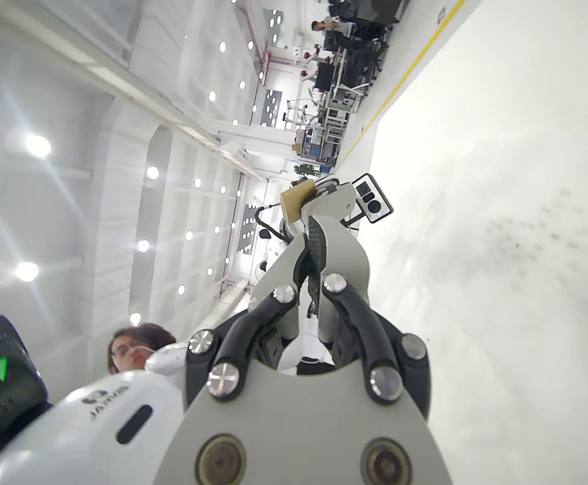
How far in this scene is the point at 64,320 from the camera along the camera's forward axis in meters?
2.548

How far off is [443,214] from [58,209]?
3.544 metres

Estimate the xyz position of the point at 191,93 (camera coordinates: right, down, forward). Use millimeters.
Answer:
(-1887, -2517, 3861)

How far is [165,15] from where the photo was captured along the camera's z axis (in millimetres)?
2726

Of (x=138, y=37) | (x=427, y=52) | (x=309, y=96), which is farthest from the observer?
(x=309, y=96)

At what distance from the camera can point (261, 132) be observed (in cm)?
497.4

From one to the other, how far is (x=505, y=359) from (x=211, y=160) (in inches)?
223.36

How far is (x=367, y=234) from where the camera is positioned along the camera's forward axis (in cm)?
61.3

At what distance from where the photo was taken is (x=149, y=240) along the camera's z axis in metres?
3.740

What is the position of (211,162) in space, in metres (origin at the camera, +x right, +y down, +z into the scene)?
(-1.985, -1.646, 5.153)

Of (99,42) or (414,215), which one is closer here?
(414,215)

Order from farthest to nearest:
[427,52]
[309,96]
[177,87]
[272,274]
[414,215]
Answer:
1. [309,96]
2. [177,87]
3. [427,52]
4. [414,215]
5. [272,274]

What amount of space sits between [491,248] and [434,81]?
0.337 metres

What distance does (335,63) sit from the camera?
4051mm

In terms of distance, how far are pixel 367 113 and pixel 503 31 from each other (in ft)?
14.058

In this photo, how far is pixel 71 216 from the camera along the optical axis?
2.450 metres

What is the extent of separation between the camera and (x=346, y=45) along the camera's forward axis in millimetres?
3785

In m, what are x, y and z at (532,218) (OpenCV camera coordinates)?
(0.198, -0.011, 0.170)

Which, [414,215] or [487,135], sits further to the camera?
[414,215]

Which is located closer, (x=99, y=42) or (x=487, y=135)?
(x=487, y=135)

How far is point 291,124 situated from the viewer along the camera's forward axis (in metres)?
6.152

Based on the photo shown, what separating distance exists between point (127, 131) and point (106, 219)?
124.3 centimetres

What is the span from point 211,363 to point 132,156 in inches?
154.35
